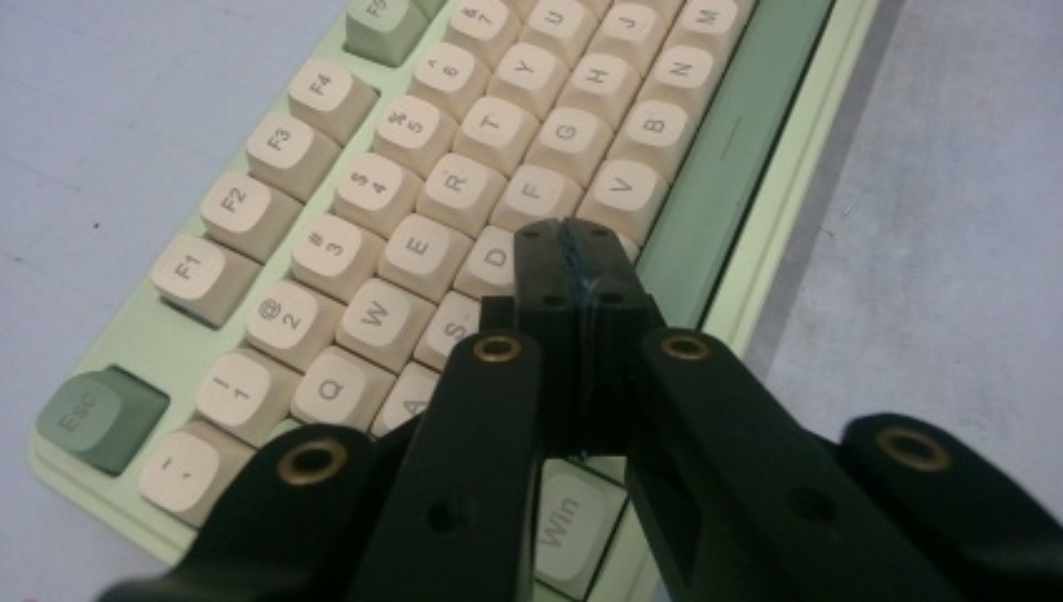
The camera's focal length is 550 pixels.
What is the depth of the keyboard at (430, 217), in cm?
14.0
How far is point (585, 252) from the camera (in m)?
0.098
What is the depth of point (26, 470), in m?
0.156
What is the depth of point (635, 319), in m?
0.083
